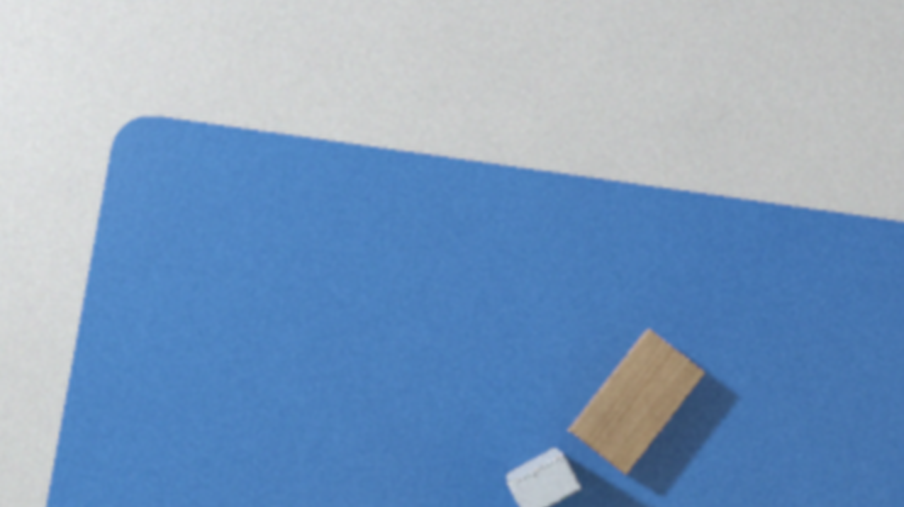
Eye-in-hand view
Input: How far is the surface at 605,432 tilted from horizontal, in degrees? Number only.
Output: 0
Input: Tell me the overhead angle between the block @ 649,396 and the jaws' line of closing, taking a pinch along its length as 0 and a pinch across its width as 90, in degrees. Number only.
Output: 53
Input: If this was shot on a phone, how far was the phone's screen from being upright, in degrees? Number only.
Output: 80
